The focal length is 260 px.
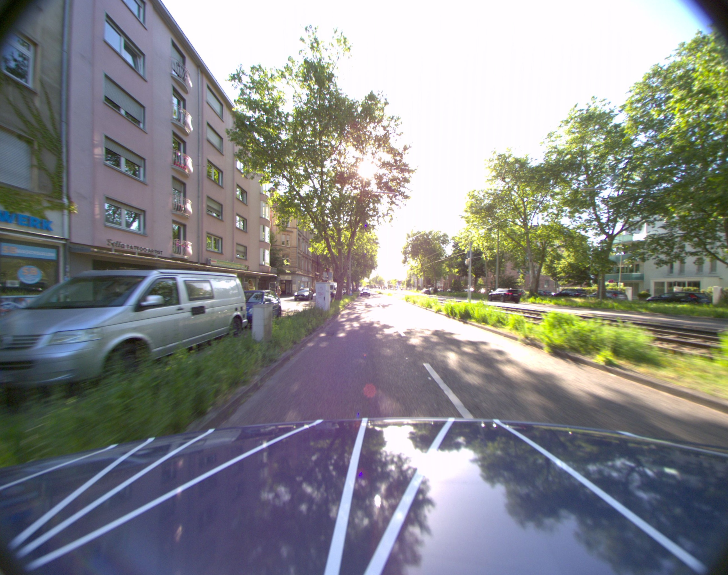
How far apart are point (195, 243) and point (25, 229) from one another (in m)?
9.26

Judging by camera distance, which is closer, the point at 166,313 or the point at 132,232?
the point at 166,313

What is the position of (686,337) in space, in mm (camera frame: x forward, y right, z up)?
(8109, 10189, -1483)

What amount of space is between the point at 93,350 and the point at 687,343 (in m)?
14.3

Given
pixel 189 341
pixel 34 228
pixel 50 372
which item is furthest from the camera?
pixel 34 228

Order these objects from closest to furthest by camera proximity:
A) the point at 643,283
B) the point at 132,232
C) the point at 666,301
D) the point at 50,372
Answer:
the point at 50,372
the point at 132,232
the point at 666,301
the point at 643,283

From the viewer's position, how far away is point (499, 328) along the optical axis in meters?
8.84

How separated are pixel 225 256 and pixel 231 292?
17289 millimetres

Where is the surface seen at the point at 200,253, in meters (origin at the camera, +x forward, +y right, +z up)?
(18.85, -12.17, 2.75)

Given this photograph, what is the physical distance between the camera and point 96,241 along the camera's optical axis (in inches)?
448

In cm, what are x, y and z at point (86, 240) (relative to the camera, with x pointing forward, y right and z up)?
(1105, -1208, 214)

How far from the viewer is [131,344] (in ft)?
13.7

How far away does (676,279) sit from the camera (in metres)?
31.8

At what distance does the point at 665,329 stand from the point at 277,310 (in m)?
15.9

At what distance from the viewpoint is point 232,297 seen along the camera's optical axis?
7.57m

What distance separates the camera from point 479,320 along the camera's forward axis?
993 centimetres

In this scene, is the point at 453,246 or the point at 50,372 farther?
the point at 453,246

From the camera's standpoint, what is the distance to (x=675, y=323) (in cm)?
1162

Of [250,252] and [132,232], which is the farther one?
[250,252]

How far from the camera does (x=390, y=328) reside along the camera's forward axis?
34.2 feet

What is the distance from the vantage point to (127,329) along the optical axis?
417cm

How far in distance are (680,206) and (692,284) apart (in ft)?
92.4

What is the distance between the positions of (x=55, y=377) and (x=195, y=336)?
7.97ft
